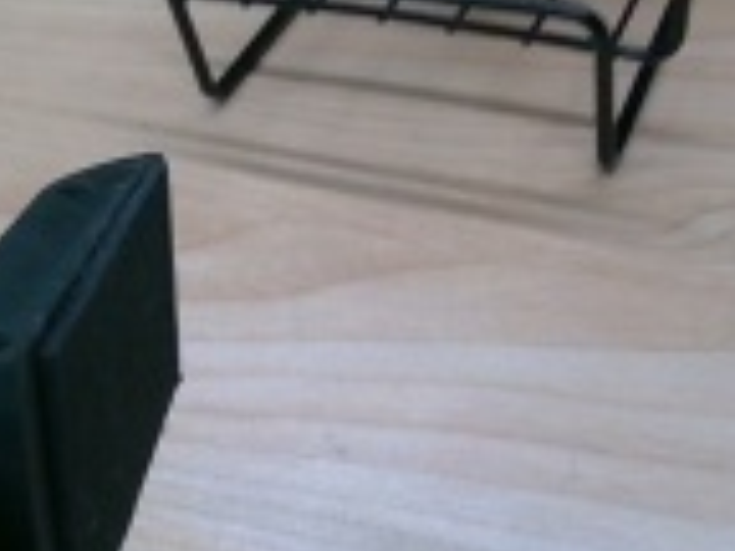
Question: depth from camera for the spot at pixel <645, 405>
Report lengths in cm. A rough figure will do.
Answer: 21 cm

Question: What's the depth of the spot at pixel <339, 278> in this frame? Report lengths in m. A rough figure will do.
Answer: 0.24 m

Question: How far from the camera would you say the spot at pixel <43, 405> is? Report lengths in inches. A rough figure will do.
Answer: 3 in

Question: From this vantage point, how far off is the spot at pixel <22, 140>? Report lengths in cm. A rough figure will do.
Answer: 30 cm

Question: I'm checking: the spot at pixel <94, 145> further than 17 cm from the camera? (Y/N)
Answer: Y

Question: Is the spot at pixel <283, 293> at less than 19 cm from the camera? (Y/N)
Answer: N

